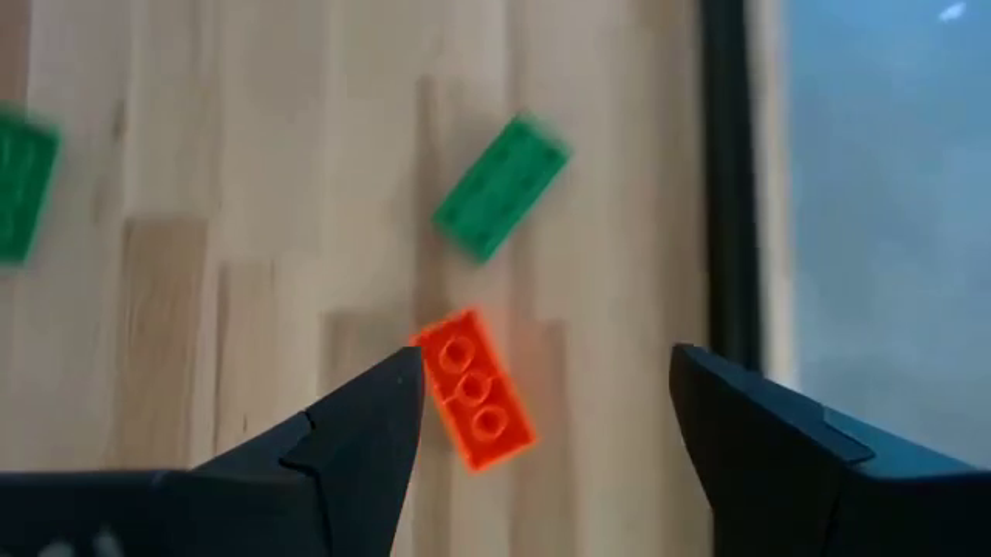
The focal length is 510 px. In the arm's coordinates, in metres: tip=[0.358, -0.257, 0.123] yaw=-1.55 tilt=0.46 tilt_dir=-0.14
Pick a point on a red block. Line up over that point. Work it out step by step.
Red block: pixel (476, 392)
Spot straight below the gripper: (505, 346)
Error right in the image: about -0.014 m
Error up in the image: about -0.018 m
Image right, in the arm's axes = (cos(yaw), sin(yaw)) = (cos(-1.55), sin(-1.55)) = (0.021, -1.000)
Image up, in the arm's axes = (-sin(yaw), cos(yaw)) = (1.000, 0.021)
Move = error right * image right + error up * image up = -0.014 * (0.021, -1.000) + (-0.018) * (1.000, 0.021) = (-0.018, 0.014) m
New position = tip + move = (0.358, -0.257) + (-0.018, 0.014) = (0.340, -0.243) m
Distance to move = sqrt((-0.018)^2 + 0.014^2) = 0.023 m
Lined up already (within 0.02 m)? 0.023 >= 0.02, so no
